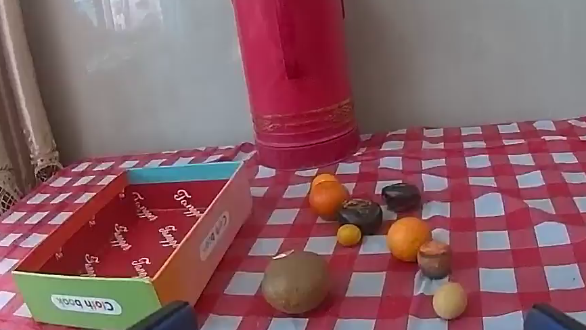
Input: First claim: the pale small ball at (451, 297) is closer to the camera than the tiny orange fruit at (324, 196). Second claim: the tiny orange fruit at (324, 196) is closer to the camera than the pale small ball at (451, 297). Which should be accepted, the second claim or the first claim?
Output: The first claim
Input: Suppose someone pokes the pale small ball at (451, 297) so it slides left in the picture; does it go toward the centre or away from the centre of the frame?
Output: Toward the centre
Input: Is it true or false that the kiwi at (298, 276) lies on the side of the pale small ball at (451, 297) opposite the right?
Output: True
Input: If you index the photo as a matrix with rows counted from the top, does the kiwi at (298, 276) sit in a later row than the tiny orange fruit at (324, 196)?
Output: Yes
